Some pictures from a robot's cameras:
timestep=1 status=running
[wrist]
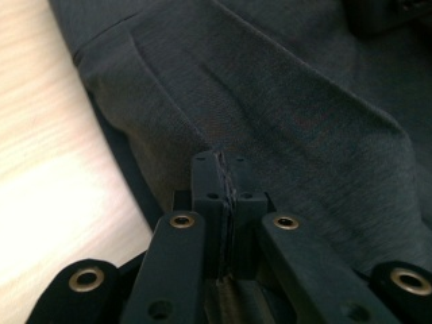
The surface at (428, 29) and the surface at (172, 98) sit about 225 millimetres from each other.
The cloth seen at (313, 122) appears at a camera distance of 184 millimetres.
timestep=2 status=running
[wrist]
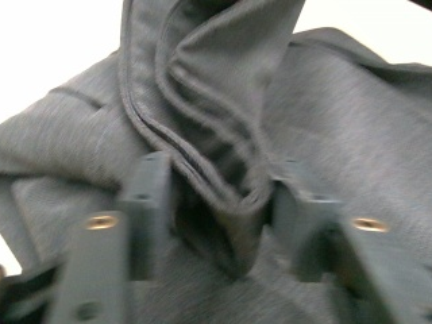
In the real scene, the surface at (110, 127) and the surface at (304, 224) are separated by 98 millimetres, point to point.
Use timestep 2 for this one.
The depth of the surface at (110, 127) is 135 millimetres.
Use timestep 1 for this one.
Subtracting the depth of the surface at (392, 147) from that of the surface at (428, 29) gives 74 millimetres.
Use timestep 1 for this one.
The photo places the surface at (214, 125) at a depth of 177 millimetres.
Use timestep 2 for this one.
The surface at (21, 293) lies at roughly 57 millimetres from the camera.
